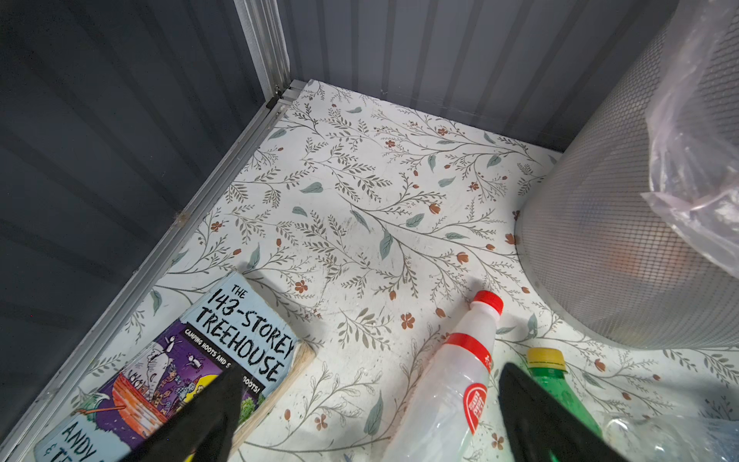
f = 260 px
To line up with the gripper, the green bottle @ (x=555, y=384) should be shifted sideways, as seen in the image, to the left.
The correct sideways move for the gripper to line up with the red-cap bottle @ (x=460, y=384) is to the right.
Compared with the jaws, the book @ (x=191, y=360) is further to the left in the image.
